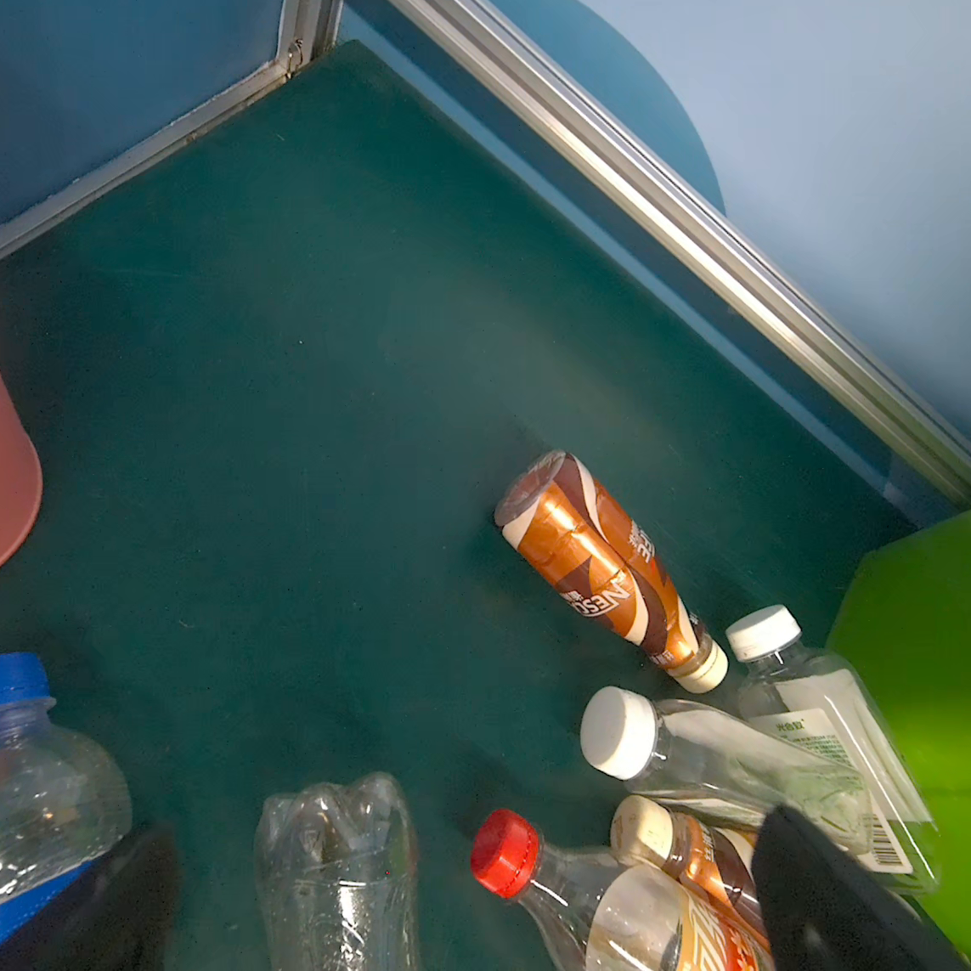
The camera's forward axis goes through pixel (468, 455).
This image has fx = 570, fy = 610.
Query: From the spot where the gripper fingertips meet, where is the red-capped bottle? I want three numbers in centimetres, along the camera axes x right, y down, z forward.
Result: (6.8, 10.8, 14.4)
